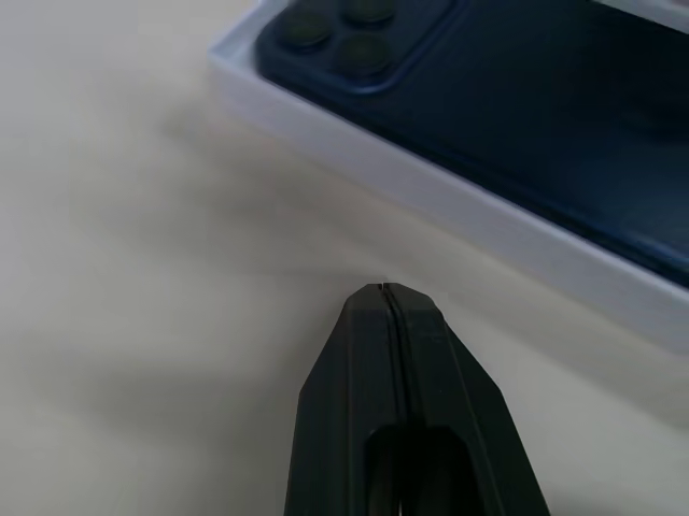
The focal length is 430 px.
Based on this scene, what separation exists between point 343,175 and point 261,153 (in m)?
0.023

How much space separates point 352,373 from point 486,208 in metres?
0.054

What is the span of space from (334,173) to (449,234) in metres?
0.033

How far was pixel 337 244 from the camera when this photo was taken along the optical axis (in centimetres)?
10.3

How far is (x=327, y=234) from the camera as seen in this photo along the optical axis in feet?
0.341

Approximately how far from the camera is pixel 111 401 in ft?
0.287

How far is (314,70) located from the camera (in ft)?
0.327

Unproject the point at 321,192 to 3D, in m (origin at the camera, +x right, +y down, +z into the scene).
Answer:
(-0.006, -0.017, 0.108)

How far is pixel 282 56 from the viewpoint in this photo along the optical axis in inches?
3.98

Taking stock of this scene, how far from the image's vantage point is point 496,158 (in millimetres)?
92

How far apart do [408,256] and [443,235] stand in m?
0.011

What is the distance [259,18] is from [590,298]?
0.356ft

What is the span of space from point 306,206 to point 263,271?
0.020 meters

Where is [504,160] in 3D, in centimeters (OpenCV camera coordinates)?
(3.5, -2.2, 9.1)

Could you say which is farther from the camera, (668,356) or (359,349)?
(668,356)

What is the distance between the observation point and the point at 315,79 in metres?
0.099

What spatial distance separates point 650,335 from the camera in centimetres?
9.3

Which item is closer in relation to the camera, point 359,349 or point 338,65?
point 359,349

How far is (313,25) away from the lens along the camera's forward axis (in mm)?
103

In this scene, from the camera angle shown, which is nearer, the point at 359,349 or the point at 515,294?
the point at 359,349

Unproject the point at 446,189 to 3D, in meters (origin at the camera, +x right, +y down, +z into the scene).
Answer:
(0.024, -0.016, 0.099)
